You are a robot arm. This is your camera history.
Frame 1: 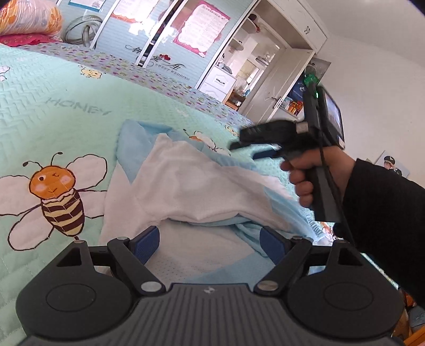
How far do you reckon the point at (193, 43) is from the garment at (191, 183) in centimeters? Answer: 222.9
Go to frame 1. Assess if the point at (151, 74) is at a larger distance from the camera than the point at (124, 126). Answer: Yes
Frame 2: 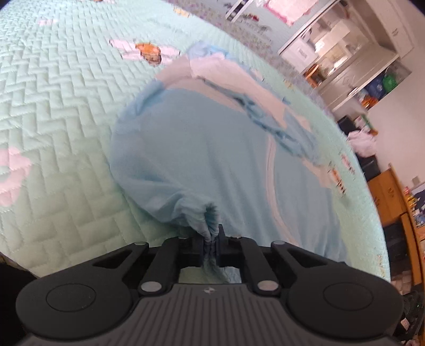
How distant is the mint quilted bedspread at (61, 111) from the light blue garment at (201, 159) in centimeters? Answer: 15.6
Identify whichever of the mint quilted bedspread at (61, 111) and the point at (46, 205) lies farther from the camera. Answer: mint quilted bedspread at (61, 111)
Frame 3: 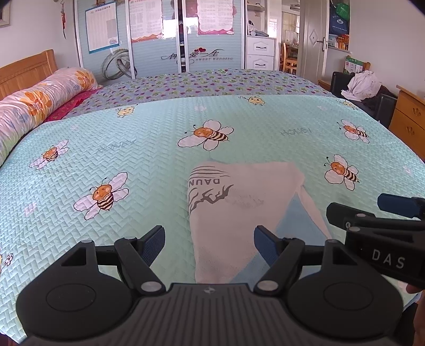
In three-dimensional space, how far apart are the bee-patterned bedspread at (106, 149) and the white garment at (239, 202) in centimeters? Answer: 44.7
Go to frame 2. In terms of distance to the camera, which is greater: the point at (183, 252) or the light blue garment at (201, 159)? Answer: light blue garment at (201, 159)
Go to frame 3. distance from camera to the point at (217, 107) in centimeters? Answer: 74.5
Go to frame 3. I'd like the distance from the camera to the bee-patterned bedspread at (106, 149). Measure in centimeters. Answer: 54.5
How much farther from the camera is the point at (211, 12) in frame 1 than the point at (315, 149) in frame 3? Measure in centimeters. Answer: 113.8
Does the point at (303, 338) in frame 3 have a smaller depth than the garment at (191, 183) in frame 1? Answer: Yes
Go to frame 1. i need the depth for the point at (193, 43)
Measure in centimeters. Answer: 184.7
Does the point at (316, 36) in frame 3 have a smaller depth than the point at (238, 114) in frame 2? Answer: No
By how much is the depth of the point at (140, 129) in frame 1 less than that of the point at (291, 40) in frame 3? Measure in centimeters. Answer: 375.3
